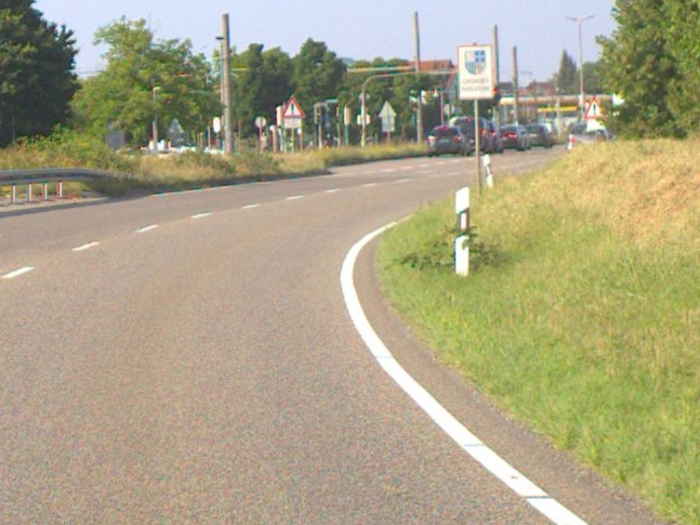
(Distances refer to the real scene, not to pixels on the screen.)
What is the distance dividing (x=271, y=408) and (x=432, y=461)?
2.96 metres

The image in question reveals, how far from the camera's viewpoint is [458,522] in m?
14.8

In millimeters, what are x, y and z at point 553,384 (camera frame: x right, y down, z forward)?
(1139, 680, 21017)

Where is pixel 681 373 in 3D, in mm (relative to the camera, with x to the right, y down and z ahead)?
(1774, 595, 20093)

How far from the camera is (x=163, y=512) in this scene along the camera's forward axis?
15.1 metres

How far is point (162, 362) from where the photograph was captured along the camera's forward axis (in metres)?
24.5

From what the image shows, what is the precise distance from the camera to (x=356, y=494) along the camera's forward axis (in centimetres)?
1584

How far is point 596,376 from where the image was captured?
20.8 metres

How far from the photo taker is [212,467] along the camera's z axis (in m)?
17.0

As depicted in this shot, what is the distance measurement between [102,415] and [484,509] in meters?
5.00

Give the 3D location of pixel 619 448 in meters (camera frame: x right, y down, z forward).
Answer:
(1.25, 0.85, 17.32)

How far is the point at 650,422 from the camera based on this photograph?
17.7 meters

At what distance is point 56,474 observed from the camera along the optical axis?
54.6 feet

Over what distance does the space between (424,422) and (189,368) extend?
14.6 ft

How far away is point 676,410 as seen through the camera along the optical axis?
18.5 meters
